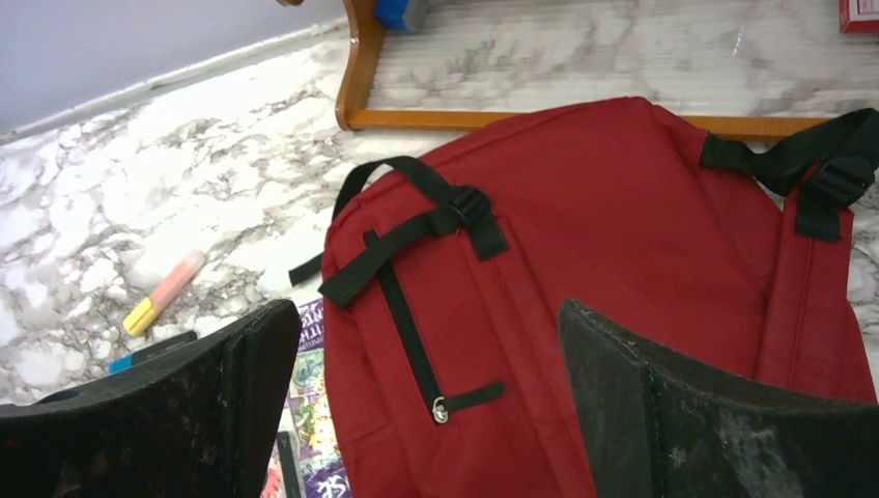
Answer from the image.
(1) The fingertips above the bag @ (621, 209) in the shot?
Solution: no
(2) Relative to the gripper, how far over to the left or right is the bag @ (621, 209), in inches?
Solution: 6 inches right
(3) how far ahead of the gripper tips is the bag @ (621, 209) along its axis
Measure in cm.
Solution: approx. 17 centimetres
